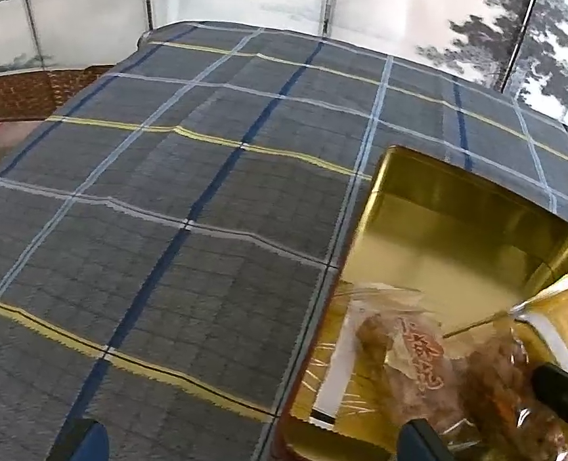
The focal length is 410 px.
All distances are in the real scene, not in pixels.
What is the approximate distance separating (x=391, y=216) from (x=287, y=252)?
94 mm

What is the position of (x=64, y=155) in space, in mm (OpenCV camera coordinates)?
(-200, -79, 336)

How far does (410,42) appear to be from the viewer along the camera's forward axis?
38.01 inches

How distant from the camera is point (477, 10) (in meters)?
0.827

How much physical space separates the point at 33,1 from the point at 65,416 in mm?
1424

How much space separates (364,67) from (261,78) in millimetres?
158

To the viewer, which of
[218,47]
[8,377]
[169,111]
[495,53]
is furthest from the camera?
[495,53]

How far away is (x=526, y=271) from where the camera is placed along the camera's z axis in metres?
0.290

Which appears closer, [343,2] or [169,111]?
[169,111]

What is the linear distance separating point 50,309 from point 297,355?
0.518ft

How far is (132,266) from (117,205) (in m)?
0.065

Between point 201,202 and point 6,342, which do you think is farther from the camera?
point 201,202

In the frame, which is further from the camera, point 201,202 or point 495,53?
point 495,53

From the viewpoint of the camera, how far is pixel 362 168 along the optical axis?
0.350 m

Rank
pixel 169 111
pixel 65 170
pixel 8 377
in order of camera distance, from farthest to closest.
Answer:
pixel 169 111
pixel 65 170
pixel 8 377

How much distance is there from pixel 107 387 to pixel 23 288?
4.02 inches

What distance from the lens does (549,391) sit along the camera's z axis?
0.466 feet

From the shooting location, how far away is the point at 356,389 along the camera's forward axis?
0.599 feet

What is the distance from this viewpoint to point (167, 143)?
35.3cm

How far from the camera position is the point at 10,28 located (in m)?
1.096

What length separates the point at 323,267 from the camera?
26.6 centimetres

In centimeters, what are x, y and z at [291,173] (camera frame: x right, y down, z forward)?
(0.7, -4.8, 33.4)

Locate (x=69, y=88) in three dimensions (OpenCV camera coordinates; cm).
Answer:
(-75.2, -55.8, 127.0)
